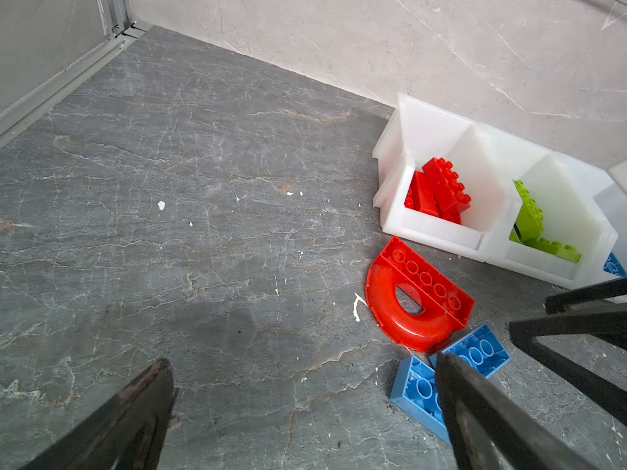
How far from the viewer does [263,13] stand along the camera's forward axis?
432mm

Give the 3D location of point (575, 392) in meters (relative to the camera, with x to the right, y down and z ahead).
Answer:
(0.254, 0.142, 0.274)

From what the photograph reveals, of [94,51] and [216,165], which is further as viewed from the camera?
[94,51]

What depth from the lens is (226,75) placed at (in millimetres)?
400

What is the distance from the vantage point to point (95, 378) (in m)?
0.175

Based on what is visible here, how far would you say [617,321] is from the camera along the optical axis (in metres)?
0.145

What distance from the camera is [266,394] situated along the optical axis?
198mm

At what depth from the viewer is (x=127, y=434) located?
79mm

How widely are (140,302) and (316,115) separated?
32.8 centimetres

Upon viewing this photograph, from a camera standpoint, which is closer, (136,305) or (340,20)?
(136,305)

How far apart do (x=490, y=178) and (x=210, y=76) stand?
39.3 cm

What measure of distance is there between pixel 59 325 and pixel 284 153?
261 millimetres

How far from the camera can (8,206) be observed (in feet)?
0.704

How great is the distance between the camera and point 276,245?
0.266m

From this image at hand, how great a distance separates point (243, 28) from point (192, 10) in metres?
0.087

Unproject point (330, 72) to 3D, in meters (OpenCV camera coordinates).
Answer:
(0.032, -0.283, 0.492)

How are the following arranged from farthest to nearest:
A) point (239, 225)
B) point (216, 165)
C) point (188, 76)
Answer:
point (188, 76) → point (216, 165) → point (239, 225)

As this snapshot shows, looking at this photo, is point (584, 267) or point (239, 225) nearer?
point (239, 225)

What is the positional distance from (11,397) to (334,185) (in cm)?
30.8

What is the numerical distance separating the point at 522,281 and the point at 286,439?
12.66 inches

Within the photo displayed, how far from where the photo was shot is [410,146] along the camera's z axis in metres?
0.283

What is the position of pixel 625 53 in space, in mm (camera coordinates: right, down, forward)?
(516, -280, 443)

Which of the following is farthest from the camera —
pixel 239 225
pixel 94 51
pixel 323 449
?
pixel 94 51
